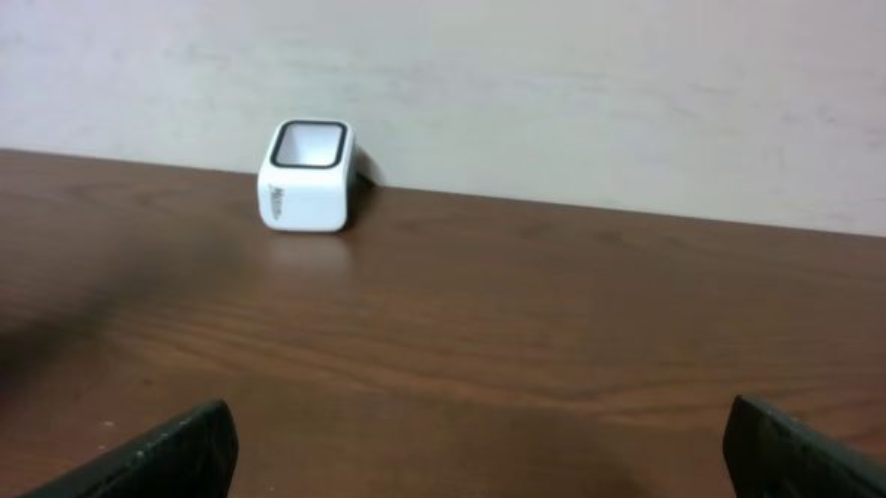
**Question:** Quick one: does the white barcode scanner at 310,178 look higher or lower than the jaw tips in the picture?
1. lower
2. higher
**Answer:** 2.

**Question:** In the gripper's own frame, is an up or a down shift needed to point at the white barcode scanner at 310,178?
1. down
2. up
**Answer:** 1.

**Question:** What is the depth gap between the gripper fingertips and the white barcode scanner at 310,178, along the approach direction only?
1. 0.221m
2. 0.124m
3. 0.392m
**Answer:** 3.

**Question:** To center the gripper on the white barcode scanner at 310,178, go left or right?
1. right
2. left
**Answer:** 2.

